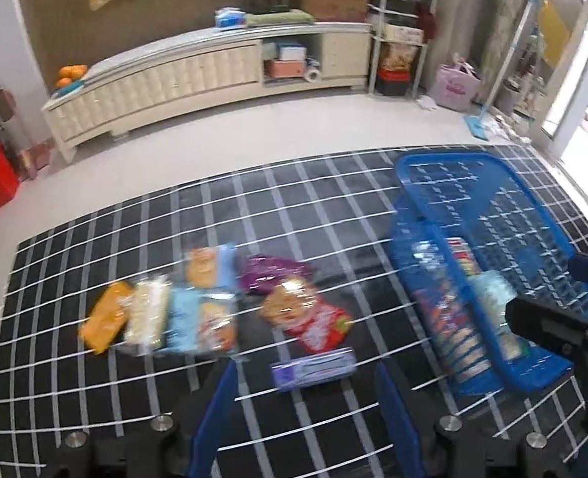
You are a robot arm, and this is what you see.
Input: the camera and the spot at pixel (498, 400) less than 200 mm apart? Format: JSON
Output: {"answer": false}
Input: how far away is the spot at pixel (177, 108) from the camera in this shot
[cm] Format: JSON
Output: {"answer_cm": 138.5}
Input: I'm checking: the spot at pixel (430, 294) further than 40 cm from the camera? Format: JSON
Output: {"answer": false}
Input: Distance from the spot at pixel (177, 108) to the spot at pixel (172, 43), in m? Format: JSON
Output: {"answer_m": 0.352}
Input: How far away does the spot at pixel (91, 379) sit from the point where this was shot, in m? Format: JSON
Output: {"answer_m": 0.278}
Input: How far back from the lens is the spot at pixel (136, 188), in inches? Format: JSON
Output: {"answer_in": 44.9}
